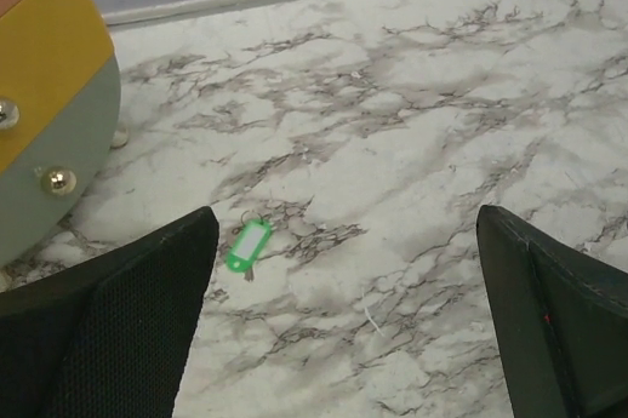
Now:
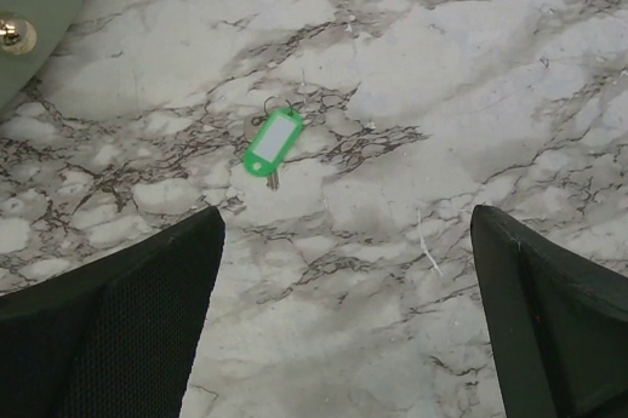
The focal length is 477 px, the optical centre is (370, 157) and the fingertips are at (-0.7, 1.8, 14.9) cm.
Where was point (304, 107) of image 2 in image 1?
[272, 217]
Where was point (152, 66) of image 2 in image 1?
[156, 197]
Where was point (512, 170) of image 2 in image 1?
[432, 250]
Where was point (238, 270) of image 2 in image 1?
[222, 346]
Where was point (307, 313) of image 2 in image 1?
[278, 375]
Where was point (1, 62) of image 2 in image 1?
[49, 202]
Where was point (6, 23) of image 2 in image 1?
[57, 173]
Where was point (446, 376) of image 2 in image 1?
[391, 416]
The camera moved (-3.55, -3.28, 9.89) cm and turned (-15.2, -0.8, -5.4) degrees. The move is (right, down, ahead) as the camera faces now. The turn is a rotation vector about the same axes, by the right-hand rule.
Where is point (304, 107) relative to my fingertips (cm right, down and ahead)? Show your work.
Match in image 1: (272, 217)
Lens distortion: small
Corrected for the turn = (272, 217) rotated by (15.2, 0.8, 5.4) degrees = (279, 81)
Shift in y = 81 - 107 = -26 px
Pixels from centre = 81 - 157 = -76 px
Depth = (focal length * move down - pixels from centre * move ahead) / shift = (477 * (-3.28) - (-76) * 9.89) / (-26) = (-1564.56 - (-751.64)) / (-26) = -812.92 / (-26) = 31.3 cm
Right of the camera = (x - centre x) * depth / focal length = (304 - 370) * 31.3 / 477 = -4.3 cm
Down from the camera = (y - centre y) * depth / focal length = (107 - 157) * 31.3 / 477 = -3.3 cm
From the fingertips = (right, down, depth) - fingertips = (-4.3, -3.3, 31.3) - (-0.7, 1.8, 14.9) = (-3.6, -5.1, 16.4) cm
Between the fingers? no
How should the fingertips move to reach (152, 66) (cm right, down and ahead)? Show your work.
Match in image 1: (156, 197)
Lens distortion: small, but the parallax is too slight for a reliable depth
Estimated depth: about 31.7 cm
Right of the camera: about -14.6 cm
Down from the camera: about -6.2 cm
From the fingertips = (right, down, depth) - fingertips = (-14.6, -6.2, 31.7) - (-0.7, 1.8, 14.9) = (-13.9, -8.0, 16.8) cm
Between the fingers? no
